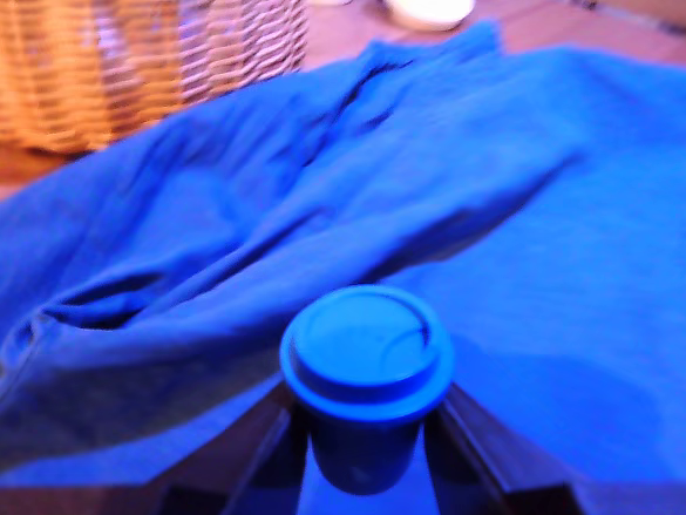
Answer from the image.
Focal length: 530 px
### Estimate the distance from the camera to the bright blue capsule at x=366, y=372.
From where the picture was taken, the bright blue capsule at x=366, y=372 is about 9.2 cm away.

### distance from camera to the spot at pixel x=656, y=471?
The camera is separated from the spot at pixel x=656, y=471 by 18.9 cm.

### From this vantage point, how far off is the spot at pixel x=300, y=60?
In this image, the depth of the spot at pixel x=300, y=60 is roughly 34.7 cm.

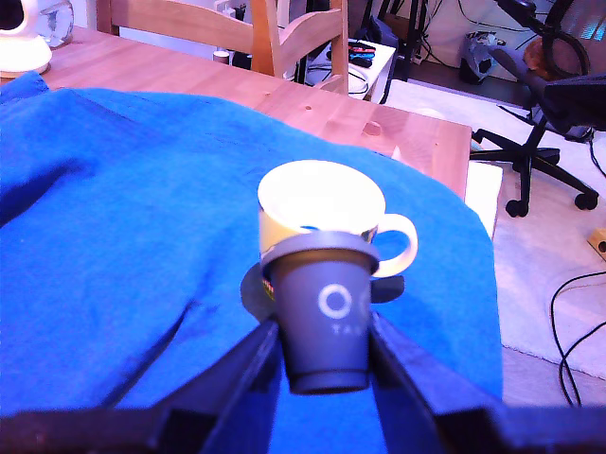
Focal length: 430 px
### Estimate the distance from the camera to the office chair at x=543, y=124.
From where the picture was taken, the office chair at x=543, y=124 is about 177.9 cm away.

### distance from camera to the dark navy coffee capsule at x=324, y=308?
The camera is separated from the dark navy coffee capsule at x=324, y=308 by 11.0 cm.

### From this vantage point, how far off is the spot at pixel x=430, y=429?
In this image, the depth of the spot at pixel x=430, y=429 is roughly 7.4 cm.

